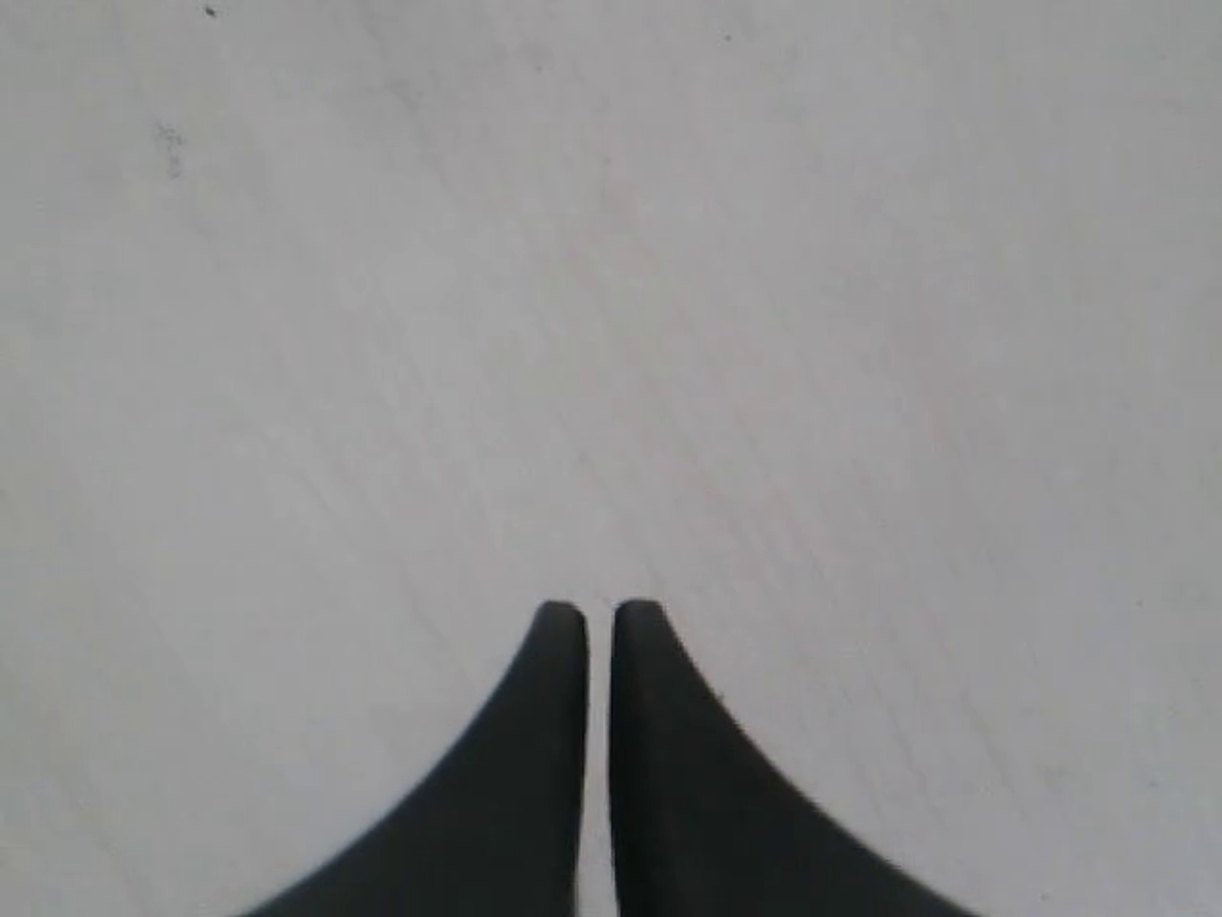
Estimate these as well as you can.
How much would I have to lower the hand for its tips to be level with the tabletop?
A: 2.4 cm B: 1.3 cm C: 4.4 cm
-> C
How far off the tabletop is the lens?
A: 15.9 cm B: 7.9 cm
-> A
